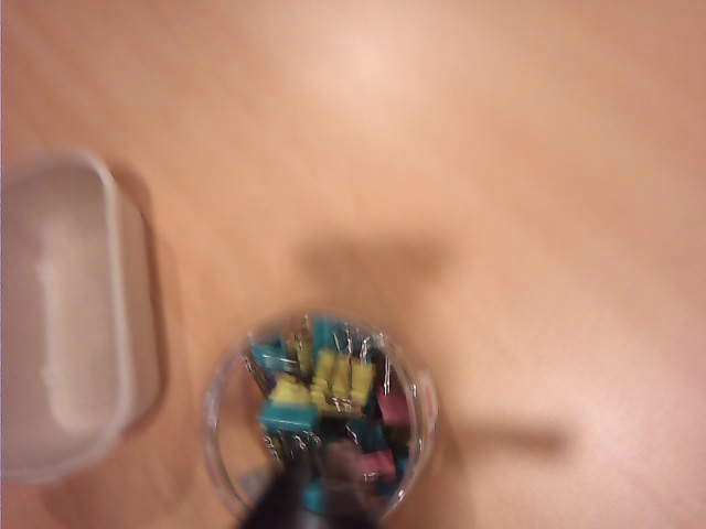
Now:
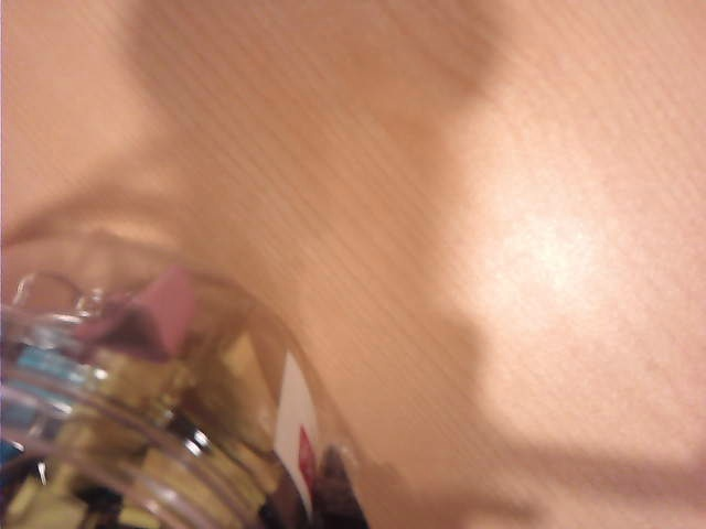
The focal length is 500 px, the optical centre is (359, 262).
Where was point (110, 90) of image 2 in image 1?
[307, 276]
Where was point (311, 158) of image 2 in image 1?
[390, 296]
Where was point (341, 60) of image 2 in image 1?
[400, 259]
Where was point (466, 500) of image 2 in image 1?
[471, 453]
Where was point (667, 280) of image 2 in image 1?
[540, 335]
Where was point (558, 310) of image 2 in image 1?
[498, 352]
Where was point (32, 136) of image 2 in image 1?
[271, 296]
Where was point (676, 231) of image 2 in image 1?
[539, 315]
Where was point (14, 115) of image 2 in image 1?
[264, 288]
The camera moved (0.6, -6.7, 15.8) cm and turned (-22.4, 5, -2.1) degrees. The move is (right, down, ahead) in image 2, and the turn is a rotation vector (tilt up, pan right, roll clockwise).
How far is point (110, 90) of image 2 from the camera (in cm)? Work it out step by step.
Same point in image 1: (307, 276)
Lens distortion: small
With the camera's turn undone = (307, 276) rotated by (22.4, -5, 2.1) degrees = (260, 68)
Disparity in x = 260 − 110 = 150 px
Pixels from centre = 260 − 359 = -99 px
Depth = (focal length × move right − pixels from centre × move ahead) ÷ disparity = (500 × 0.6 − (-99) × 15.8) ÷ 150 = (300 − (-1564.2)) ÷ 150 = 1864.2 ÷ 150 = 12.4 cm
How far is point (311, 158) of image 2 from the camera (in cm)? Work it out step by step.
Same point in image 1: (390, 296)
Lens distortion: small
With the camera's turn undone = (390, 296) rotated by (22.4, -5, 2.1) degrees = (349, 95)
Disparity in y = 95 − 158 = -63 px
Pixels from centre = 95 − 262 = -167 px
Depth = (focal length × move down − pixels from centre × move ahead) ÷ disparity = (500 × (-6.7) − (-167) × 15.8) ÷ (-63) = (-3350 − (-2638.6)) ÷ (-63) = -711.4 ÷ (-63) = 11.3 cm
